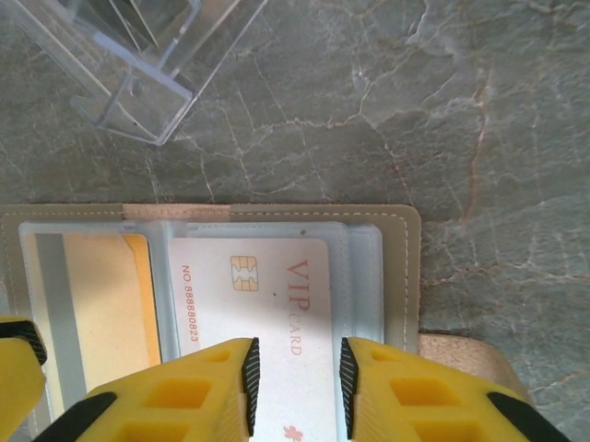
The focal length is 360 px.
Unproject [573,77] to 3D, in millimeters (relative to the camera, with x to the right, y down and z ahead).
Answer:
(70, -35, 90)

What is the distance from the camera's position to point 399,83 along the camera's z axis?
0.332 ft

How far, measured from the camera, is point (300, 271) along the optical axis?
0.112 m

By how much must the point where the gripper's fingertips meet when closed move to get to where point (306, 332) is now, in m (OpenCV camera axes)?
(0.002, 0.001, 0.020)

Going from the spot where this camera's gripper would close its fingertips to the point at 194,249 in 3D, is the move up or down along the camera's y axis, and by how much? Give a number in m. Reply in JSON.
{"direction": "up", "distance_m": 0.025}

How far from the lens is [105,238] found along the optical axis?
0.423 ft

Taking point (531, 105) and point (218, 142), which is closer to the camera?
point (531, 105)

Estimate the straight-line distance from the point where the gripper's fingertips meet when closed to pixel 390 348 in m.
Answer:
0.024

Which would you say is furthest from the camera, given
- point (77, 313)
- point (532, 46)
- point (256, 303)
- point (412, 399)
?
point (77, 313)

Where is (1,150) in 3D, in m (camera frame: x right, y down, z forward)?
(-0.120, -0.027, 0.144)

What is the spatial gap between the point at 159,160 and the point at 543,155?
11.8cm

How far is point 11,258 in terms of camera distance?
6.02 inches

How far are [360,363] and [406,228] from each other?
0.046 m

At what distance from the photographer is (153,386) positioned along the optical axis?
0.067 m

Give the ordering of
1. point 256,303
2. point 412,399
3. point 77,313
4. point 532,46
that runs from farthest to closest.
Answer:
point 77,313 → point 256,303 → point 532,46 → point 412,399

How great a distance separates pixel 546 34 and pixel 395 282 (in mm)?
76

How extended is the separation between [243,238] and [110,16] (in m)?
0.089

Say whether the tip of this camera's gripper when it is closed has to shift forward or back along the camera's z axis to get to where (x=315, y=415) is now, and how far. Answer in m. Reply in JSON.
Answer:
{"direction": "forward", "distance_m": 0.024}

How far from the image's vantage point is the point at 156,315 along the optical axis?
127 millimetres

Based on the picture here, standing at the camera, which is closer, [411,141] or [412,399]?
[412,399]

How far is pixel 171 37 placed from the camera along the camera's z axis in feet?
0.382

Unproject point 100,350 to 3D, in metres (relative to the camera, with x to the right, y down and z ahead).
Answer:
(-0.076, 0.051, 0.137)

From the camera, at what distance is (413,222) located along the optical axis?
0.348ft

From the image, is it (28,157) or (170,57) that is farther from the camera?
(28,157)

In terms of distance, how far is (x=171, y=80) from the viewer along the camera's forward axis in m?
0.119

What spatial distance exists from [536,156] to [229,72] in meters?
0.092

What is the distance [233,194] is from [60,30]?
8.7cm
